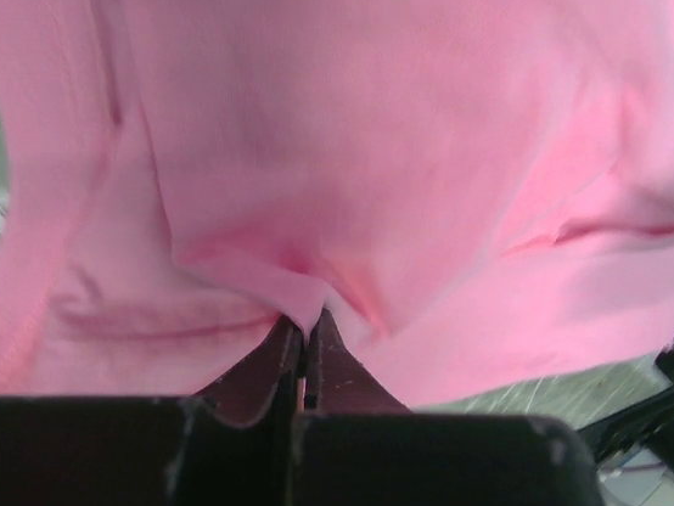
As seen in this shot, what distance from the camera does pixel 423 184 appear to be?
177mm

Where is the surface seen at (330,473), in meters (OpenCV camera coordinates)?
(0.000, 0.014, 0.031)

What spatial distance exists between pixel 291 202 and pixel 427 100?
5.6 cm

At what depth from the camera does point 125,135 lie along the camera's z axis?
0.407 ft

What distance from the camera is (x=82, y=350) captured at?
0.484 ft

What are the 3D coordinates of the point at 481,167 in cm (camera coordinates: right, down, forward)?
(5.5, -3.3, 18.3)

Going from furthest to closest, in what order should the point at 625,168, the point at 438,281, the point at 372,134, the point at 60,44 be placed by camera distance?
the point at 625,168 → the point at 438,281 → the point at 372,134 → the point at 60,44

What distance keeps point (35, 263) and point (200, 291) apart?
4.8 cm

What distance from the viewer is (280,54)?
129mm

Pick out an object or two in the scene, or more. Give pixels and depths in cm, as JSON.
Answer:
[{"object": "pink tee", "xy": [369, 149], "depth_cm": 16.0}]

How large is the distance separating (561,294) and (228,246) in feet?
0.695

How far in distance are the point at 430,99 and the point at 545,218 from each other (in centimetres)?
10.1

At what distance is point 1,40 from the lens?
0.338ft

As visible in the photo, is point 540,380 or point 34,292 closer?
point 34,292

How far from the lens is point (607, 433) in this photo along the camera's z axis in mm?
488

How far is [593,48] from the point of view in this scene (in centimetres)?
17.8

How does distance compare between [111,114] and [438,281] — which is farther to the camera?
[438,281]

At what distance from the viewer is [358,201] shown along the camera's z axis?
16.9 cm
